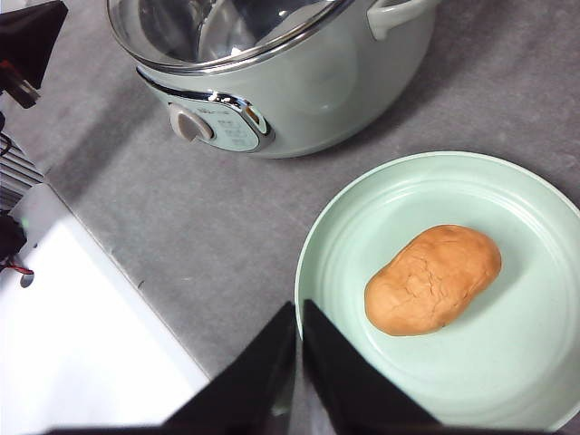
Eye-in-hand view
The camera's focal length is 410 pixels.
camera to point (57,61) longer than camera to point (302,120)? Yes or no?

Yes.

Estimate the distance between the camera and point (178,65).

27.7 cm.

At what distance from the camera does point (144,297) appear?

38.4 cm.

